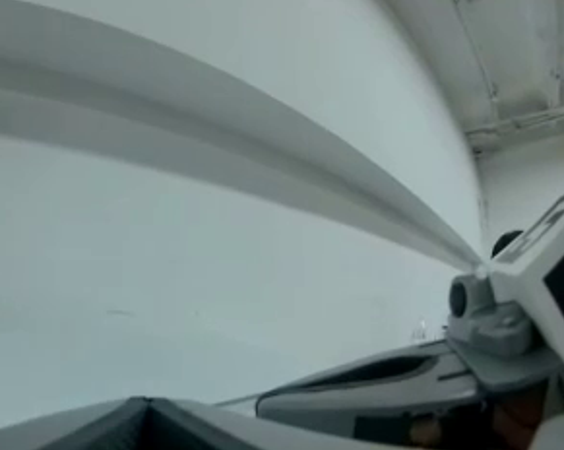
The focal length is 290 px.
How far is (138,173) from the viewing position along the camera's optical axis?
0.500 m

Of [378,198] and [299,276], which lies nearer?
[299,276]

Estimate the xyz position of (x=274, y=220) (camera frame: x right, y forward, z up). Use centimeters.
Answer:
(-1.9, 78.2, 1.3)

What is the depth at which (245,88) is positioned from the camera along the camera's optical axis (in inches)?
22.08

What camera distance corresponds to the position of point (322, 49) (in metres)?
0.848

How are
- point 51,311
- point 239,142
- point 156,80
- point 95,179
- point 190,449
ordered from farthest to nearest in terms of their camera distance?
point 239,142, point 156,80, point 95,179, point 51,311, point 190,449

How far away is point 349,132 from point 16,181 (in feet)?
2.638

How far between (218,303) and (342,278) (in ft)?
1.741

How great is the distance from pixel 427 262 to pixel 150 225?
1819mm

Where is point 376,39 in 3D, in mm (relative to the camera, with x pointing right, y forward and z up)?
(495, 1362, 847)

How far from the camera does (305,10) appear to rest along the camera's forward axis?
2.765ft

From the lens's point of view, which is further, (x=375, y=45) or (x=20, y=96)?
(x=375, y=45)

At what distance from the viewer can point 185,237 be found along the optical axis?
0.561 meters

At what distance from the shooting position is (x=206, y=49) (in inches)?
18.99

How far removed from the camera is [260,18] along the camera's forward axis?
2.106 ft

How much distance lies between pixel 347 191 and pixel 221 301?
0.693m

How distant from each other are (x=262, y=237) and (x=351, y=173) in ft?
1.499

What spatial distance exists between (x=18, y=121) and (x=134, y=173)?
230 mm

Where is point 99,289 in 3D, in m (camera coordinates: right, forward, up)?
(-0.293, 0.408, -0.107)

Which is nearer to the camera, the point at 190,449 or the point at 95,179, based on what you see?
the point at 190,449

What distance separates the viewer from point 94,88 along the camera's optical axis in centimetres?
45.1

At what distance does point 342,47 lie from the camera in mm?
972

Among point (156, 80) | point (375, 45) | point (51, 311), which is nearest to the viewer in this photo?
point (51, 311)
